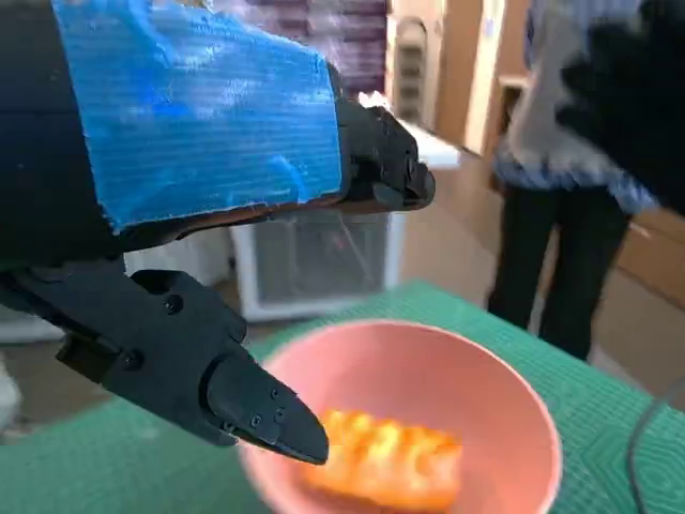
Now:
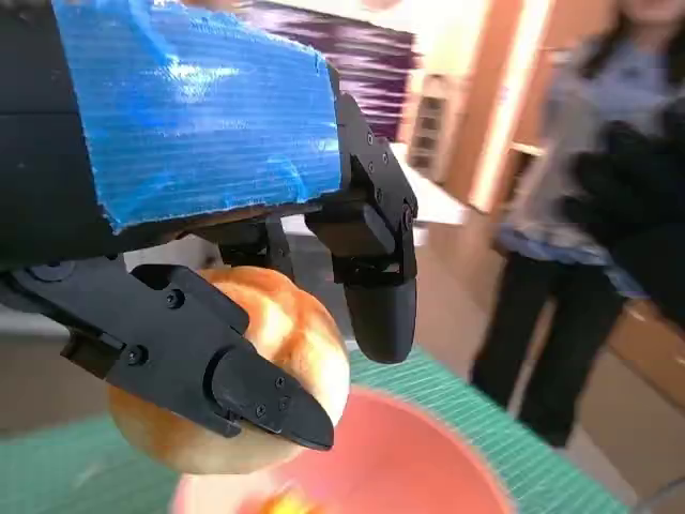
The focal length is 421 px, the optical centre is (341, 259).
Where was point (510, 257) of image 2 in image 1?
[510, 191]
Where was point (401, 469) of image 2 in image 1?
[439, 385]
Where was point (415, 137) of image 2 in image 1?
[399, 88]
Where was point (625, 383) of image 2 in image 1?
[637, 300]
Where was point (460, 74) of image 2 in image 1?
[435, 15]
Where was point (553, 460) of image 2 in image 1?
[577, 364]
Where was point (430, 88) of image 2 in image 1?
[406, 34]
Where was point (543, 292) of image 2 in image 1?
[548, 221]
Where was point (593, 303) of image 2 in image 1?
[598, 223]
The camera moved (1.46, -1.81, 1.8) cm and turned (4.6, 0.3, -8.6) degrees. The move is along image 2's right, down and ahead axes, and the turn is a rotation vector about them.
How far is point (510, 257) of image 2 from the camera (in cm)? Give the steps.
In image 1: (510, 191)
Lens distortion: small
With the camera's turn undone = (510, 191) rotated by (-4.6, -0.3, 8.6) degrees = (512, 251)
Disparity in y = 251 - 257 = -6 px, too small to triangulate
Depth by eye: about 120.3 cm
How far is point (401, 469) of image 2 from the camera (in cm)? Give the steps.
In image 1: (439, 385)
Lens distortion: small
With the camera's turn undone = (439, 385) rotated by (-4.6, -0.3, 8.6) degrees = (416, 436)
Disparity in y = 436 - 469 = -33 px
Pixels from centre = 436 - 259 = 177 px
Depth = (focal length * move down - pixels from centre * move ahead) / disparity = (421 * (-1.81) - 177 * 1.8) / (-33) = (-762.01 - 318.6) / (-33) = -1080.61 / (-33) = 32.7 cm
